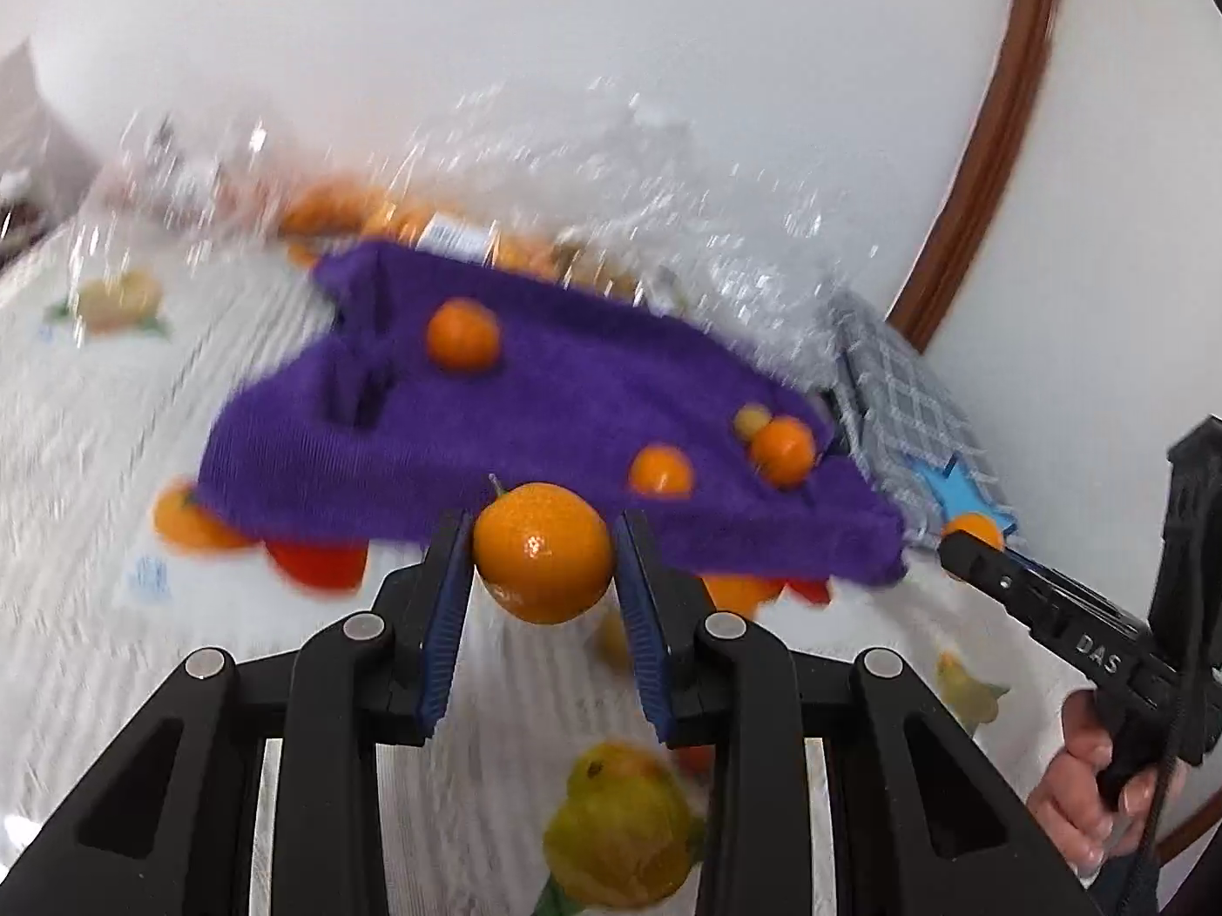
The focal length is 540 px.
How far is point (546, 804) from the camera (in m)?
0.128
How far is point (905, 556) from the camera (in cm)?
30.8
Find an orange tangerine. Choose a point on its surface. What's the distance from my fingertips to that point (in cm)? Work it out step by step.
Where the fingertips would meet: at (541, 528), depth: about 13.1 cm
Orange tangerine: at (543, 549), depth: about 11.0 cm
Forward = object depth - fingertip depth = 11.0 - 13.1 = -2.1 cm
Right of the fingertips: about 0.0 cm
Down from the fingertips: about -0.1 cm
Distance = sqrt(forward^2 + right^2 + down^2) = sqrt((-2.1)^2 + 0.0^2 + (-0.1)^2) = 2.1 cm
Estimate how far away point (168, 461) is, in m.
0.177
